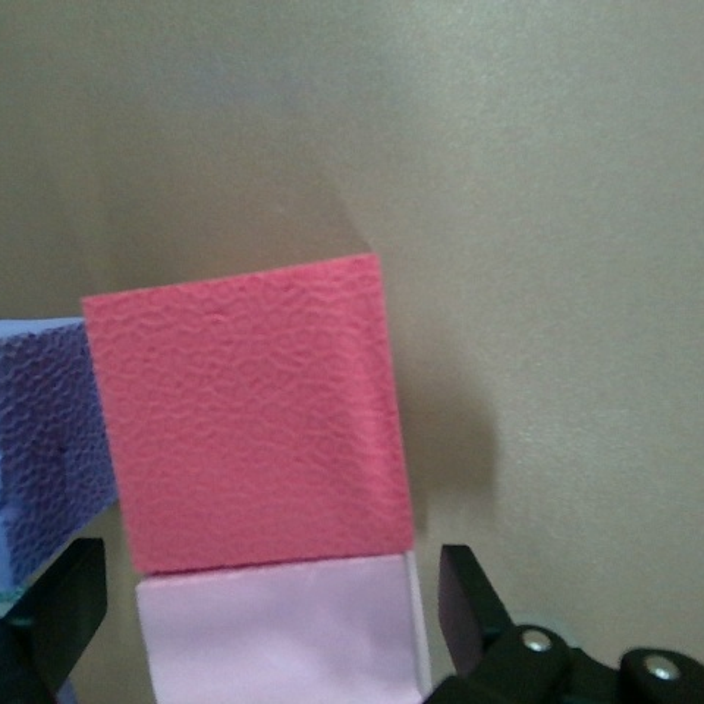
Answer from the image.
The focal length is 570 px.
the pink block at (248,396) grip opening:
5.8 centimetres
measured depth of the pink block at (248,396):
11.0 centimetres
